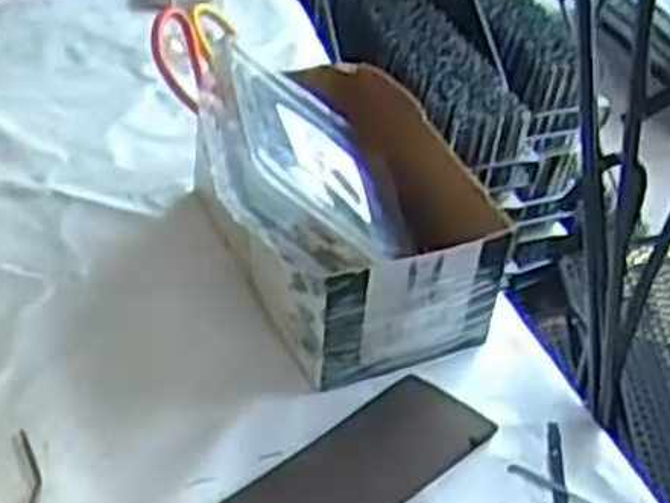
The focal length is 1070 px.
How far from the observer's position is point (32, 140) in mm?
1044

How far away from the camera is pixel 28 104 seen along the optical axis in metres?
1.097

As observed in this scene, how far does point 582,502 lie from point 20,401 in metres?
0.431

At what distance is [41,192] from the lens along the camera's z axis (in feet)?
3.266

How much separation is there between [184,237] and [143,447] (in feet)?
0.804

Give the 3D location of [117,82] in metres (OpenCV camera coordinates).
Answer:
(-0.231, -0.179, 1.137)

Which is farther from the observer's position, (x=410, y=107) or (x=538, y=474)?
(x=410, y=107)

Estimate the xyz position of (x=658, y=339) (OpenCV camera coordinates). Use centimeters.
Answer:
(34.6, 9.6, 116.9)

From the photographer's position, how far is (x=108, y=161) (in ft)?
3.405

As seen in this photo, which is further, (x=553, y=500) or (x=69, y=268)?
(x=69, y=268)

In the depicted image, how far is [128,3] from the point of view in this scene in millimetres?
1253

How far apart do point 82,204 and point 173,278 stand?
0.414 ft

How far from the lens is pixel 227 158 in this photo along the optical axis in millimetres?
837

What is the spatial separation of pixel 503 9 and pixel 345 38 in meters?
0.307

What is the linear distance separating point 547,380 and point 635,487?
125 millimetres

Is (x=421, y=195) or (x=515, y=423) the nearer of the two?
(x=515, y=423)

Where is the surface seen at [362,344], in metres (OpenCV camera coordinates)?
(0.021, 0.073, 0.841)

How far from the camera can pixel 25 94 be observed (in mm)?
1107

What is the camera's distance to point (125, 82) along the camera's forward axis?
1.140m

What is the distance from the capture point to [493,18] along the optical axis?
1584 millimetres

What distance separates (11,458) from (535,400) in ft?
1.360
